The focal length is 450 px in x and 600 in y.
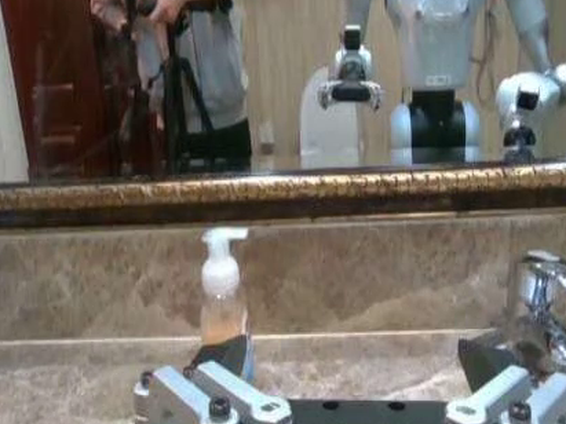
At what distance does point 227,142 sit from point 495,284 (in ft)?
3.724

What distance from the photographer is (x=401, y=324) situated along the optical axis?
571mm

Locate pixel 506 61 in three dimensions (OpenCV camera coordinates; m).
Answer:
(1.350, -0.686, 2.532)

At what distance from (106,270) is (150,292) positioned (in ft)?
0.203

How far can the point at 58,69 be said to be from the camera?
5.802 ft

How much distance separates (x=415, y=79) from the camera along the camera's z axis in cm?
112.0

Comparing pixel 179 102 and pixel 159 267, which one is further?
pixel 179 102

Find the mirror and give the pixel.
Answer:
[298,32]

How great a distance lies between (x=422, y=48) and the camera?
1.099 metres

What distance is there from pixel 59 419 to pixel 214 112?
3.558ft

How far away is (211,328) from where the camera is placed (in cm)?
48.5

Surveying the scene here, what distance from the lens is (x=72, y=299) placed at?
2.076 ft

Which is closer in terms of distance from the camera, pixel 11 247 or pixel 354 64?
pixel 11 247

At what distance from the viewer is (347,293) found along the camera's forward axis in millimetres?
574

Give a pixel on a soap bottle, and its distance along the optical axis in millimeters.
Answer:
[222,287], 482 millimeters

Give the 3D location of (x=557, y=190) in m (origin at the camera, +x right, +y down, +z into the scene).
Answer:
(0.336, -0.020, 0.509)

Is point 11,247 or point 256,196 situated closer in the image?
point 256,196

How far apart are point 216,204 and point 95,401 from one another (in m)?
0.218

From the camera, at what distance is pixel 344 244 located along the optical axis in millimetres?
562
